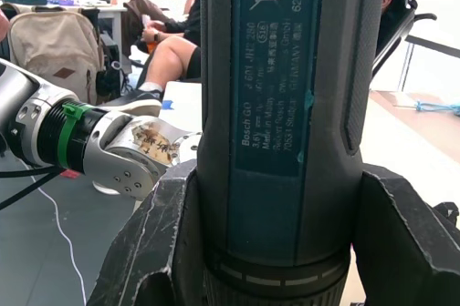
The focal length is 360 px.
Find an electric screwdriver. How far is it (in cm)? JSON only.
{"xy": [290, 18], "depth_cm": 6.2}
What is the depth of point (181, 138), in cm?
27.8
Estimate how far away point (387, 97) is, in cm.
72.0
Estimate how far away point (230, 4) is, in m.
0.063
